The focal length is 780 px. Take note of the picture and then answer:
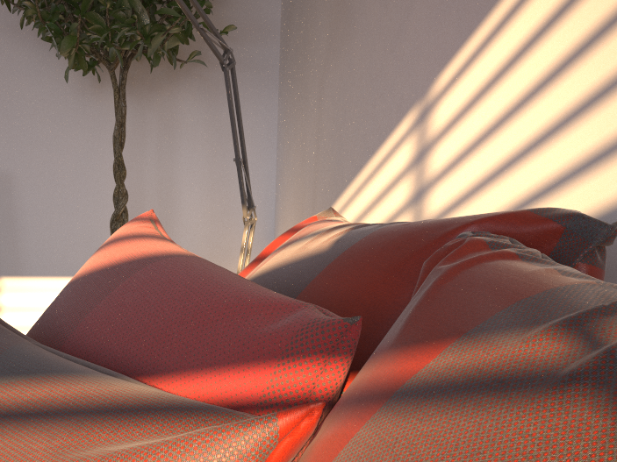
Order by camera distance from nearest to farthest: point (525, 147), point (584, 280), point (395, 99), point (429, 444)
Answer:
point (429, 444), point (584, 280), point (525, 147), point (395, 99)

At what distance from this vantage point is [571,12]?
936 millimetres

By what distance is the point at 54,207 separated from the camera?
2.72 m

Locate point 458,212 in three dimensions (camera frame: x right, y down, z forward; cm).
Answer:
(24, -3, 124)

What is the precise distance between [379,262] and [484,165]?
39 cm

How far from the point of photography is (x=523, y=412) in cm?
39

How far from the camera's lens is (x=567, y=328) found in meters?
0.44

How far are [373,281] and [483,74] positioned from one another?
488mm

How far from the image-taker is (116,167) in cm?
239

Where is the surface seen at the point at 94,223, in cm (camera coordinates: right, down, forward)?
(-77, -3, 276)

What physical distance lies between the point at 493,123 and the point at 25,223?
203 cm

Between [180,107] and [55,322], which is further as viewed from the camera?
[180,107]

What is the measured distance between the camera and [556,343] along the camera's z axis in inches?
17.1

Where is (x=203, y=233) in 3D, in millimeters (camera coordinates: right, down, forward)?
(-388, 10, 2845)

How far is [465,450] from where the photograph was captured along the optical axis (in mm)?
392

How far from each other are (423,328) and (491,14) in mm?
720

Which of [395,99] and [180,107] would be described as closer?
[395,99]

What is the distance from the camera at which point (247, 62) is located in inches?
111

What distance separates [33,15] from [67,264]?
887mm

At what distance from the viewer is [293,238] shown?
121 centimetres

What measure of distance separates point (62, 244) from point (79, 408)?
88.8 inches

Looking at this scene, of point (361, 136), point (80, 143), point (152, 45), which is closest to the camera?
point (361, 136)

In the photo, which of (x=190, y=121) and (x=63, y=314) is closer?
(x=63, y=314)
